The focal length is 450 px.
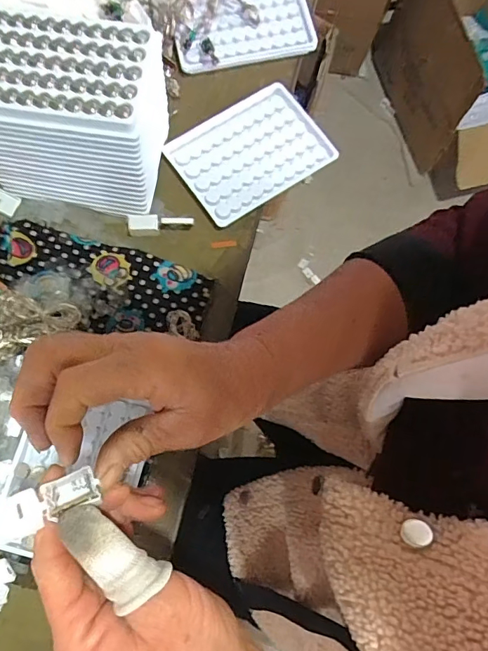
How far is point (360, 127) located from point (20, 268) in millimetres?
1198

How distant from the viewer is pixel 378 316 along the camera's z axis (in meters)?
0.294

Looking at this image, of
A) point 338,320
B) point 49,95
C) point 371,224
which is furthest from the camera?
point 371,224

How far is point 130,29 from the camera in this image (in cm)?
34.4

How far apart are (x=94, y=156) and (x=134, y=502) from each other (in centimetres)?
26.0

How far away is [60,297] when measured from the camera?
0.339 metres

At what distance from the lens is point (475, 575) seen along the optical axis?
0.216 meters

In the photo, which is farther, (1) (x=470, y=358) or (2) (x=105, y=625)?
(1) (x=470, y=358)

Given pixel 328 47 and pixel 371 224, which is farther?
pixel 371 224

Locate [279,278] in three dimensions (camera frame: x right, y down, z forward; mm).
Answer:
(83, -109, 1176)

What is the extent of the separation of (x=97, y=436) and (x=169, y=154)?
275 mm

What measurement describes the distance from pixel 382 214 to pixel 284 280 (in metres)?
0.307

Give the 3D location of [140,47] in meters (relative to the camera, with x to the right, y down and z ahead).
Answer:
(-0.077, -0.197, 0.341)

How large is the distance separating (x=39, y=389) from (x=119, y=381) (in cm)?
4.2

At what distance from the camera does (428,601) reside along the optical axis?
22.0 centimetres

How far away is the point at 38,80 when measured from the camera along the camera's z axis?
1.065 ft

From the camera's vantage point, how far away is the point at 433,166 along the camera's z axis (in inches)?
48.40

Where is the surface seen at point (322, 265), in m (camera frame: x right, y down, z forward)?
(0.191, -0.141, 1.186)

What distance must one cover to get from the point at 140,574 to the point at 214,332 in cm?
21.1

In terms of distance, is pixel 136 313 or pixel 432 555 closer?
pixel 432 555

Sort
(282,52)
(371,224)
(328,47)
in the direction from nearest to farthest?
(282,52)
(328,47)
(371,224)

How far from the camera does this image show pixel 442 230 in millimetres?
340

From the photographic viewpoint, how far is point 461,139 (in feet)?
3.762
